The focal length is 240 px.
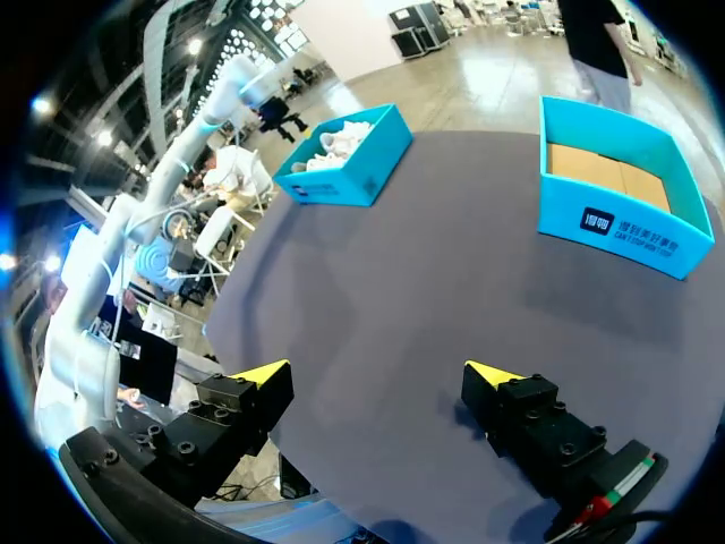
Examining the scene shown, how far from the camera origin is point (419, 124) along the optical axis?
2131 mm

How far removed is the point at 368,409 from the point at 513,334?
27.6 centimetres

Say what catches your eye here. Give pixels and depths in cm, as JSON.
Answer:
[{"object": "desk", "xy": [374, 272], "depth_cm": 50.5}]

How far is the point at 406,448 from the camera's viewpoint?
31.8 cm

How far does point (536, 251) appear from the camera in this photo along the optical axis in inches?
13.93

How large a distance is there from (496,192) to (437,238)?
0.171 metres

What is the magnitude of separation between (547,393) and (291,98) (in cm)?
856.2

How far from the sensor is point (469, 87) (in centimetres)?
214.1

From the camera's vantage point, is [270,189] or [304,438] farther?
[270,189]

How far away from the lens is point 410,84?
2.809m

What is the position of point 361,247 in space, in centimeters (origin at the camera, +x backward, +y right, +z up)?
(-55.2, -3.9, 7.2)

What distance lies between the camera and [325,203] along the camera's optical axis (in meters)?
0.705

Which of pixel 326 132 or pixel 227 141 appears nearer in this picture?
pixel 326 132

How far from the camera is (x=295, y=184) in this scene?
0.667 m

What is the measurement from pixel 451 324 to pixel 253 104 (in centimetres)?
77.0

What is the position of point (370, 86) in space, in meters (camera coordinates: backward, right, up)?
(-3.460, -0.145, 3.658)

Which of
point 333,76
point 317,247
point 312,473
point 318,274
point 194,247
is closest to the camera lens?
point 312,473

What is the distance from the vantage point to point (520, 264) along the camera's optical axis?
360mm
